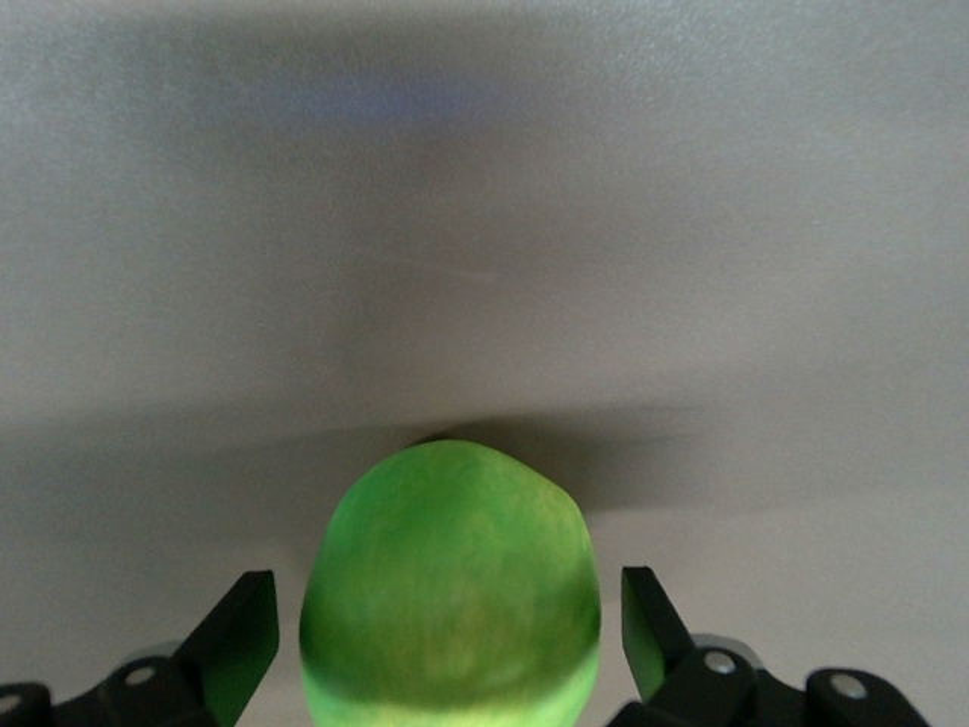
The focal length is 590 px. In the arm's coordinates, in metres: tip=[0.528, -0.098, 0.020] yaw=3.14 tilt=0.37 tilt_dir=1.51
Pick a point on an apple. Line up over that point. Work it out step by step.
Apple: pixel (451, 599)
Spot straight below the gripper: (454, 517)
Offset right in the picture ≈ 0.003 m
Offset up in the picture ≈ 0.028 m (measured parallel to the ground, though from here the point appears below the landing spot)
Picture right, in the arm's axes = (cos(yaw), sin(yaw)) = (cos(3.14), sin(3.14)) = (-1.000, 0.002)
Picture up, in the arm's axes = (-sin(yaw), cos(yaw)) = (-0.002, -1.000)
Move = offset right * picture right + offset up * picture up = 0.003 * (-1.000, 0.002) + 0.028 * (-0.002, -1.000) = (-0.003, -0.028) m
New position = tip + move = (0.528, -0.098) + (-0.003, -0.028) = (0.525, -0.126) m
Distance to move = sqrt((-0.003)^2 + (-0.028)^2) = 0.028 m
Lined up already (within 0.02 m)? 0.028 >= 0.02, so no
